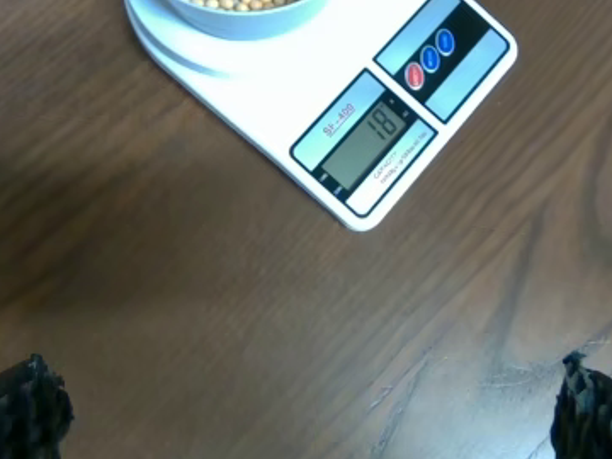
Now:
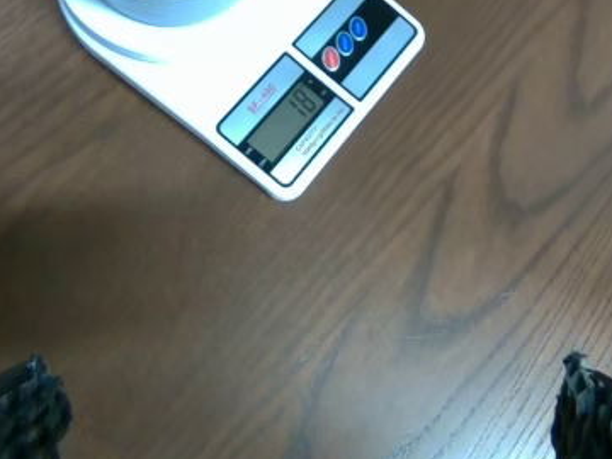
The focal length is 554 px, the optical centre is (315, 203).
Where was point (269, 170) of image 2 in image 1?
[344, 199]
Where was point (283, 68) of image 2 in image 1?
[362, 86]
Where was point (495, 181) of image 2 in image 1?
[590, 214]
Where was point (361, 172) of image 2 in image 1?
[442, 201]
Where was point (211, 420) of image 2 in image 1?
out of view
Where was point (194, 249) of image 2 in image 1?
[262, 279]
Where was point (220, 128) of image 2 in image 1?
[293, 151]
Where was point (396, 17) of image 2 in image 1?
[488, 30]
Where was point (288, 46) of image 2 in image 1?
[368, 62]
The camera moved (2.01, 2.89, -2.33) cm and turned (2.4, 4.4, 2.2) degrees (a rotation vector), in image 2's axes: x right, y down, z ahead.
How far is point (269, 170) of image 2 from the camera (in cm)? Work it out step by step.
Same point in image 1: (344, 199)
Lens distortion: small
Without the rotation = (344, 199) rotated by (-2.4, -4.4, -2.2) degrees = (302, 222)
Parallax in y = 222 - 170 = 52 px
Pixels from centre = 222 - 203 = 19 px
Depth = (focal length × move down - pixels from centre × move ahead) / parallax = (554 × 2.89 - 19 × (-2.33)) / 52 = (1601.06 - (-44.27)) / 52 = 1645.33 / 52 = 31.6 cm
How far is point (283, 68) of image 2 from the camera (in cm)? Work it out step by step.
Same point in image 1: (362, 86)
Lens distortion: small
Without the rotation = (362, 86) rotated by (-2.4, -4.4, -2.2) degrees = (315, 110)
Parallax in y = 110 - 68 = 42 px
Pixels from centre = 110 - 203 = -93 px
Depth = (focal length × move down - pixels from centre × move ahead) / parallax = (554 × 2.89 - (-93) × (-2.33)) / 42 = (1601.06 - 216.69) / 42 = 1384.37 / 42 = 33.0 cm
